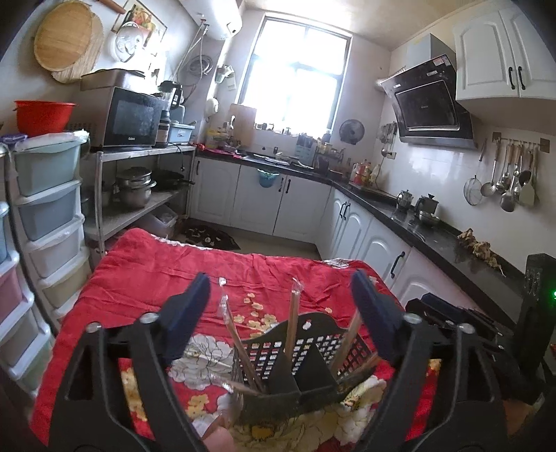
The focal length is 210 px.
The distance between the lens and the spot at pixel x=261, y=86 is 2.13 meters.
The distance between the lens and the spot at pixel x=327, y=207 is 1.87 meters.
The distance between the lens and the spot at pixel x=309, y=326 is 0.24 meters.
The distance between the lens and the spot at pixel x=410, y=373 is 0.05 meters.
